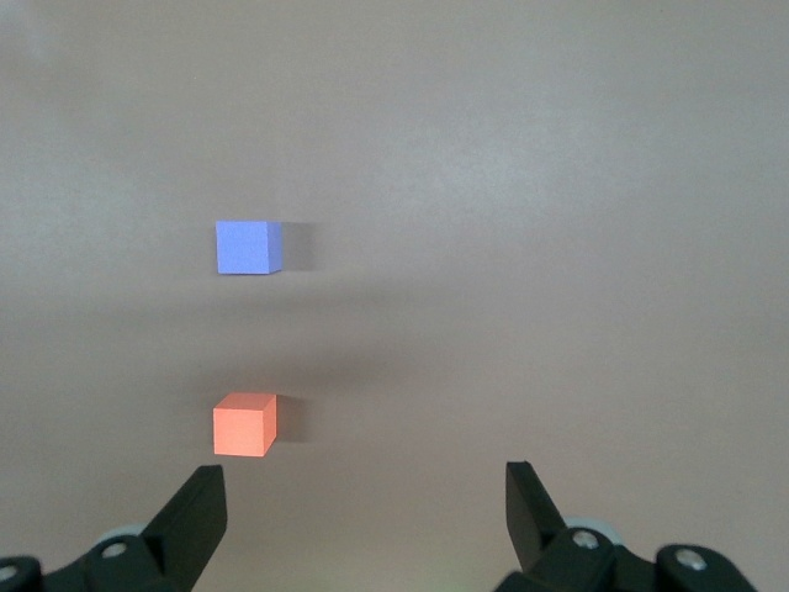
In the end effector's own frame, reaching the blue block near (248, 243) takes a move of 15.7 cm left, 7.7 cm up and 39.6 cm forward.
